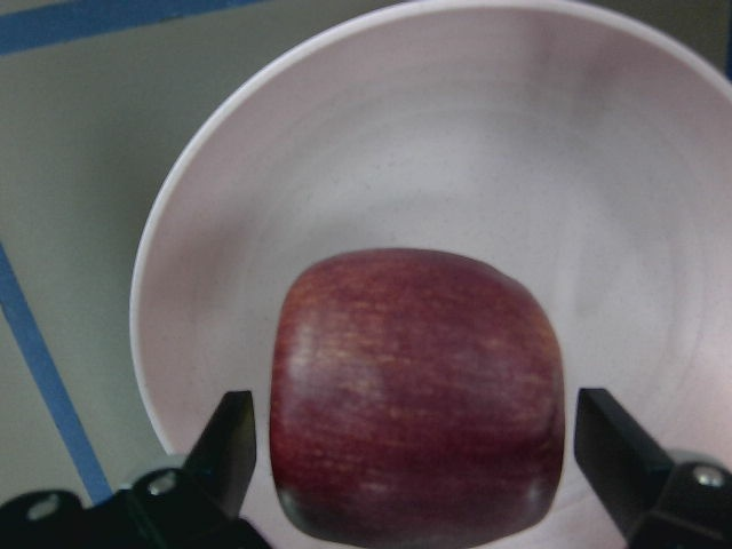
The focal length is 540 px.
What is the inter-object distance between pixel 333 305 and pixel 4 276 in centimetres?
13.0

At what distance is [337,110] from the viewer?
0.465 ft

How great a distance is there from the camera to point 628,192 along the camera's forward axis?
0.16 meters

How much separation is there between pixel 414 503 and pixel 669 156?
0.11m

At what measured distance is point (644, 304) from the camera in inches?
6.84

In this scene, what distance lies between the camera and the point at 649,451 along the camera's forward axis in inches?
4.34

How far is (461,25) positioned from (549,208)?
0.06 metres

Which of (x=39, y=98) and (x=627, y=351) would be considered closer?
(x=39, y=98)

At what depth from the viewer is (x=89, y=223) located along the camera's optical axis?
0.558ft

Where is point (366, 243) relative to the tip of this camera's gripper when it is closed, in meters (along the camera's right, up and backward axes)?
(-0.014, 0.048, -0.006)

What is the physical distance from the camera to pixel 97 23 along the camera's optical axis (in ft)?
0.48

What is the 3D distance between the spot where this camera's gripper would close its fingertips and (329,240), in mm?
55

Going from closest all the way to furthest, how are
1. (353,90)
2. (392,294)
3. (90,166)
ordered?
(392,294) → (353,90) → (90,166)

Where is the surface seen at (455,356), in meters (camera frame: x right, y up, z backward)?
(0.016, -0.017, -0.107)

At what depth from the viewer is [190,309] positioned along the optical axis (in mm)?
162

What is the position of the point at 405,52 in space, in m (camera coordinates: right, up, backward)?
(0.007, 0.054, -0.131)

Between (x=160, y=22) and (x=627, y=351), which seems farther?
(x=627, y=351)

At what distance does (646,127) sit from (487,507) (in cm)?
10.6

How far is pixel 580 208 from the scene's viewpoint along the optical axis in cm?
16.2

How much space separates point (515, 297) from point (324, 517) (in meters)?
0.06

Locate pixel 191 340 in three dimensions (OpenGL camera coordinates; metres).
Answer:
(-0.057, -0.021, -0.166)

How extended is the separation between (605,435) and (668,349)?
0.07 m

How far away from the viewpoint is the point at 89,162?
163 millimetres

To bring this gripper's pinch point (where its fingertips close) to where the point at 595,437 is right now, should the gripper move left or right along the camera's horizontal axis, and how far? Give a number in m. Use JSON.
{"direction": "right", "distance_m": 0.043}

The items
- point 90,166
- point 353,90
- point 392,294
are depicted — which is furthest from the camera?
point 90,166

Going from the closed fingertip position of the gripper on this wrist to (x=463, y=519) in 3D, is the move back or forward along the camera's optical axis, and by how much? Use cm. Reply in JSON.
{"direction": "back", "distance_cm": 5.0}

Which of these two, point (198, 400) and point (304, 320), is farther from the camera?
point (198, 400)
